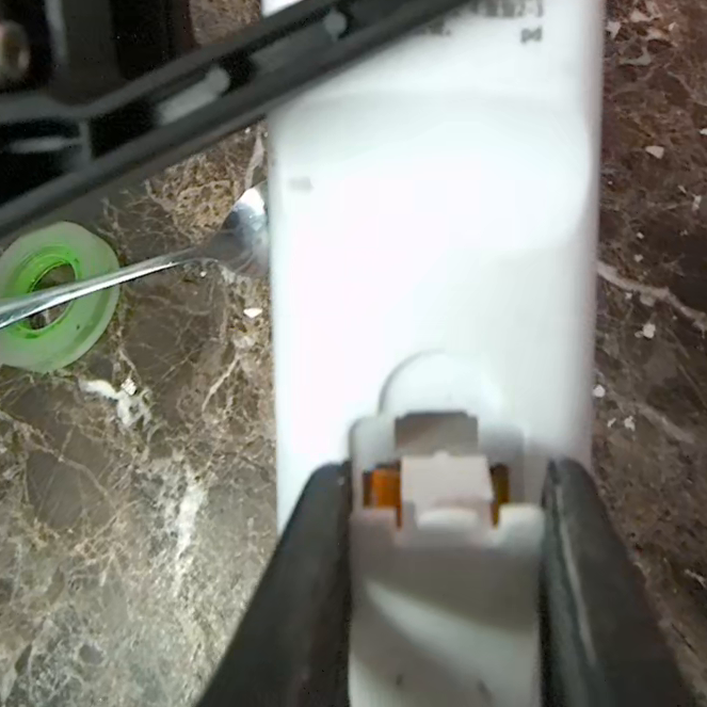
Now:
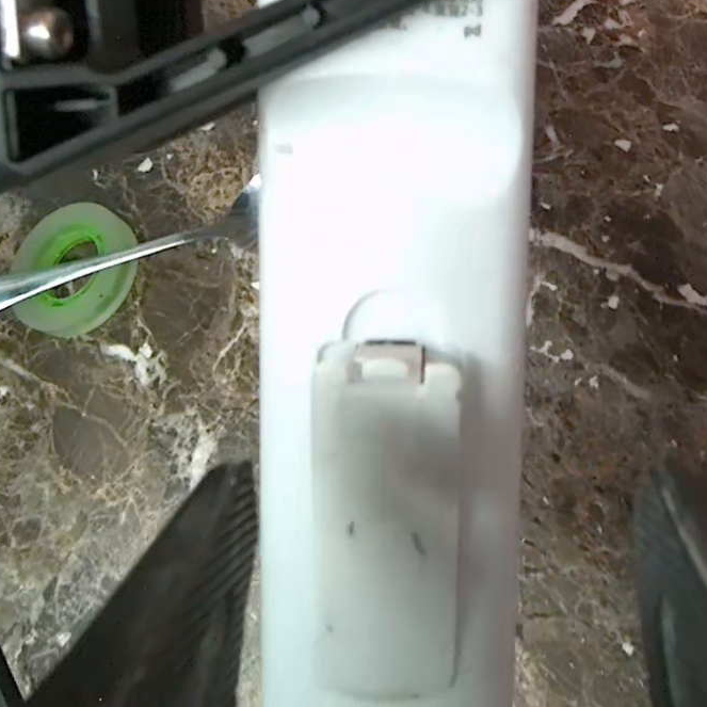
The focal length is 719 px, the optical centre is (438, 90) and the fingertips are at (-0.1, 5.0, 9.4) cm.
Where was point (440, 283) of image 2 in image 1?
[494, 342]
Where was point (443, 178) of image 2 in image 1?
[494, 216]
